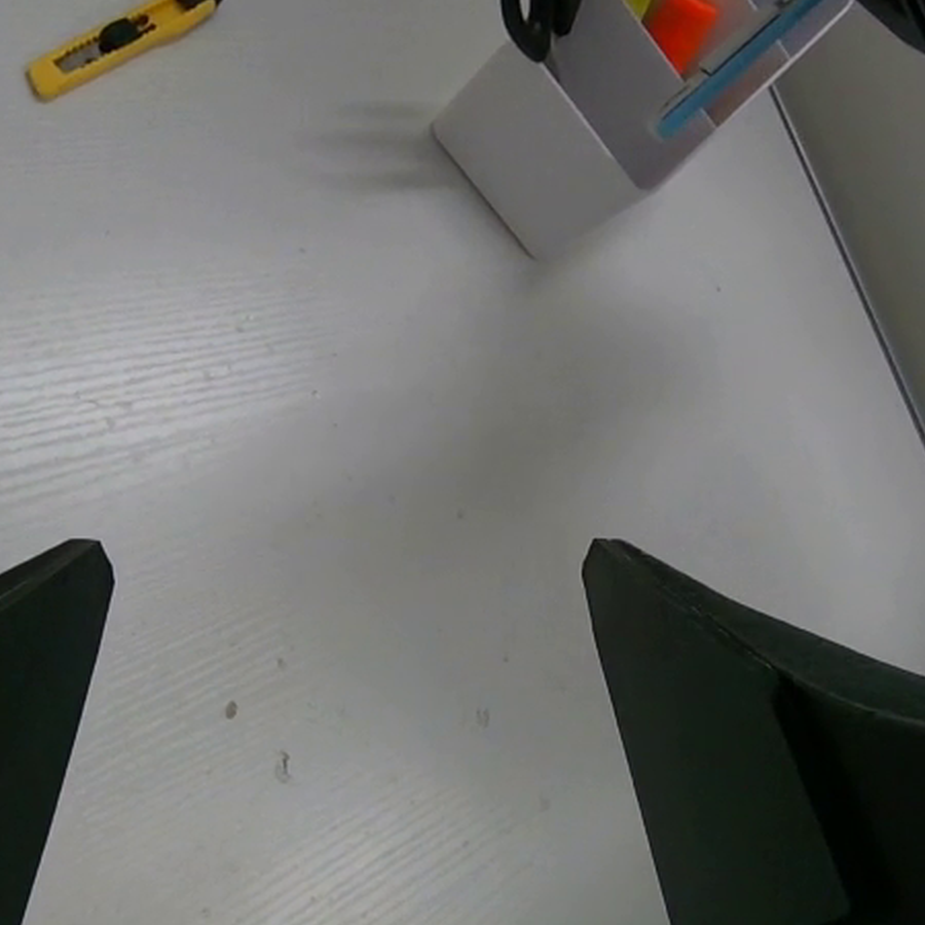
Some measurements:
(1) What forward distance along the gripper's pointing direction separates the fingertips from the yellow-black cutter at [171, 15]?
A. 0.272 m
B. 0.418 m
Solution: A. 0.272 m
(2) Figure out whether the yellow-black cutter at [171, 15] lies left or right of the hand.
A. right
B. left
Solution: B. left
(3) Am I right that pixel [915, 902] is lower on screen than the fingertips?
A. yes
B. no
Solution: A. yes
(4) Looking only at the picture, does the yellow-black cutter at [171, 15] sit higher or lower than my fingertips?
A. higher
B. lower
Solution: A. higher
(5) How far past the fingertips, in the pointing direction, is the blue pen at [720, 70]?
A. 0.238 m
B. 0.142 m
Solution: A. 0.238 m
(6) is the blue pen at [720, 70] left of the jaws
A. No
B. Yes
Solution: A. No
